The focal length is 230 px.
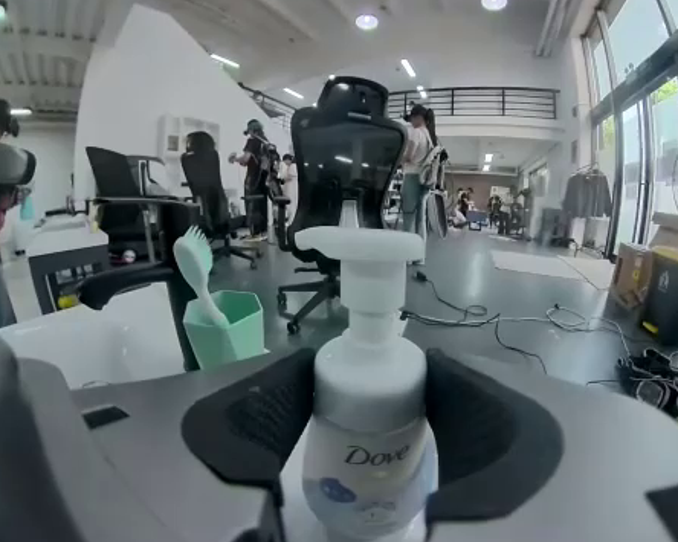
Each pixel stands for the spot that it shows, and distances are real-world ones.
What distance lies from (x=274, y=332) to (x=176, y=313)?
3.390 feet

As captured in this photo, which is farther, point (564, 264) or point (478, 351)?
point (564, 264)

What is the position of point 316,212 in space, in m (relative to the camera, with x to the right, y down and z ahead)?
(-0.104, -0.262, 1.030)

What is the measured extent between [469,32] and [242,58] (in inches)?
279.34

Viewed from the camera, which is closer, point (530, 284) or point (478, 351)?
point (478, 351)

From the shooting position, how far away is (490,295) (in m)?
1.60

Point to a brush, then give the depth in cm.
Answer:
[193, 264], 12.3 cm

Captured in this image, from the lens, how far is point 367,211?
105.5cm

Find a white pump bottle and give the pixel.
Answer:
(370, 431)

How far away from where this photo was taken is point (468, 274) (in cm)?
210.2

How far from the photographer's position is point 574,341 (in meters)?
0.93

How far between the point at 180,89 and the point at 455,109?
5.97 meters

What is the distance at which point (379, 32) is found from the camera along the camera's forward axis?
4275mm

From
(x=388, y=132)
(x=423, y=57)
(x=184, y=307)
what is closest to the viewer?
(x=184, y=307)

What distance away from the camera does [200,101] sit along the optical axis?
3057 millimetres

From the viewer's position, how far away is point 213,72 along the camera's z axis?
3018 millimetres

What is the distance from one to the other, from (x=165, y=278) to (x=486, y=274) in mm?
2517

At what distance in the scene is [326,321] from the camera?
130.8 centimetres

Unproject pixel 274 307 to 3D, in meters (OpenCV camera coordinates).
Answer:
(-0.405, 0.232, 1.448)
